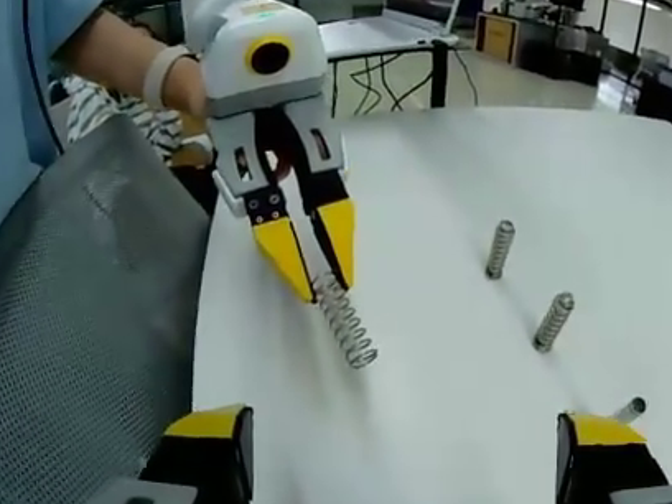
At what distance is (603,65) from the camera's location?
344.5 cm

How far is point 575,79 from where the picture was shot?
352.2 cm

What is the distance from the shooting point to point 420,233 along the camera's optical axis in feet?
1.120

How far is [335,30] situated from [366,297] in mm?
578

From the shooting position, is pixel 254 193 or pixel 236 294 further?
pixel 236 294

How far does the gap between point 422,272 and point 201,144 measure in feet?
3.314

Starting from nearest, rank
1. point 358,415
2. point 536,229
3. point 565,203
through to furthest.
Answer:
point 358,415
point 536,229
point 565,203

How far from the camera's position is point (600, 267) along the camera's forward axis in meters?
0.276

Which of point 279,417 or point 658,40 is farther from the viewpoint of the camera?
point 658,40

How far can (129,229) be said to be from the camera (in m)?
0.294

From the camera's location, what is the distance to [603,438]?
2.20 inches

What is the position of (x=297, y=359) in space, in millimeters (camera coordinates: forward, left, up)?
(251, 30, -79)

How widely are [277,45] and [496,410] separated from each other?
10.29 inches

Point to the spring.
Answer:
(346,320)

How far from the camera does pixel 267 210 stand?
0.186 meters

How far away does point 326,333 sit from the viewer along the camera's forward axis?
0.266 meters

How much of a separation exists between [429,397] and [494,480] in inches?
2.87

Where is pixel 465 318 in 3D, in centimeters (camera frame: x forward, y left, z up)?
(25.9, -10.1, -5.3)
